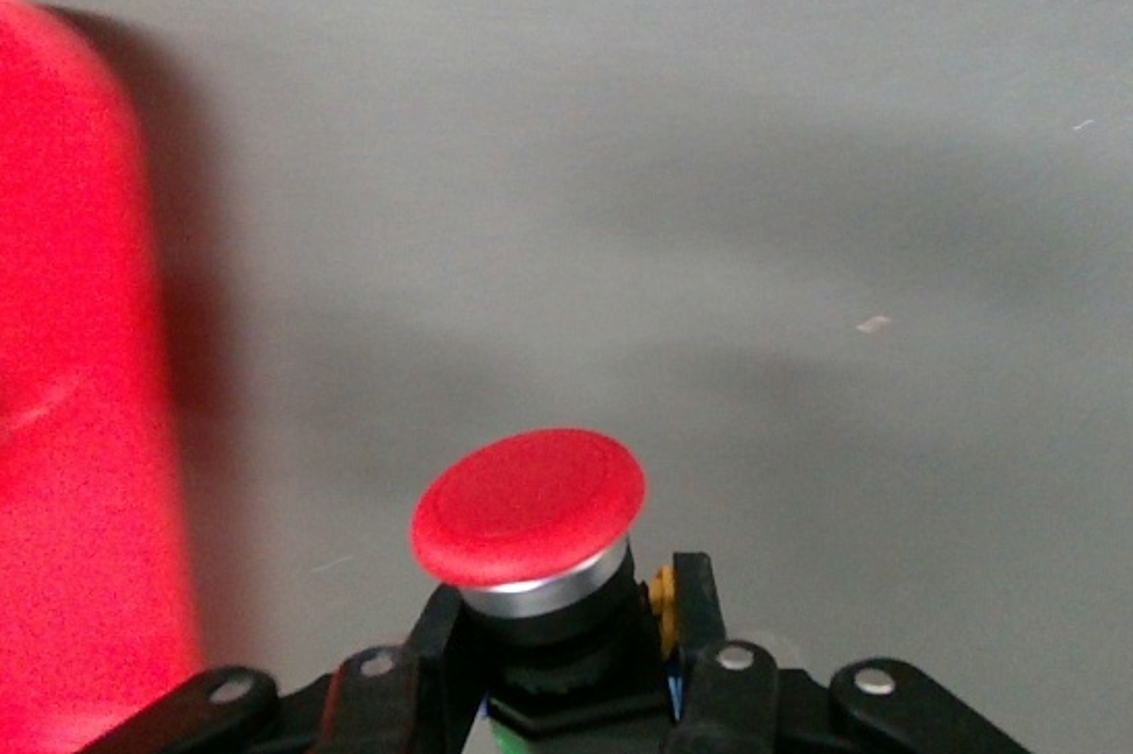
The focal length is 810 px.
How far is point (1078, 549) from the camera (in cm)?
27.2
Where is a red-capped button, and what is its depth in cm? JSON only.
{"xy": [537, 502], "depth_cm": 12.6}
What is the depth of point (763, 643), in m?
0.29
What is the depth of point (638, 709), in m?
0.13
